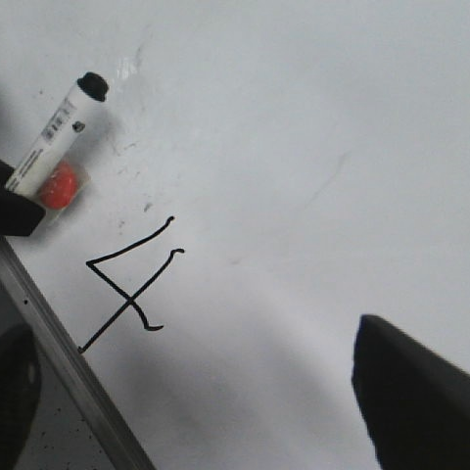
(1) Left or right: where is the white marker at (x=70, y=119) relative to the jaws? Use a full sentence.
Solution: With the gripper as reference, the white marker at (x=70, y=119) sits to the left.
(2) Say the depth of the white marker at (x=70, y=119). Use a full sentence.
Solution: Looking through the camera, the white marker at (x=70, y=119) is about 24.0 cm away.
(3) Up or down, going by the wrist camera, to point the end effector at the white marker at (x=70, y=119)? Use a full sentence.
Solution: For the jaws to point directly at the white marker at (x=70, y=119), the camera frame direction is up.
